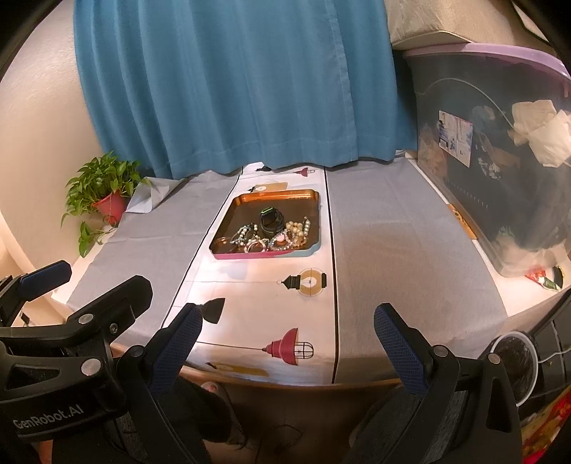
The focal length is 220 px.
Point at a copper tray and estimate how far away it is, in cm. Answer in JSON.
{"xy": [294, 203], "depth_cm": 60.5}
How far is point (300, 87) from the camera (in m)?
0.560
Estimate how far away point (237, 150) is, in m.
0.781
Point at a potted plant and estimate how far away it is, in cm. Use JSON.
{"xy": [102, 186], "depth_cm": 61.1}
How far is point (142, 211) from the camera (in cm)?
74.8
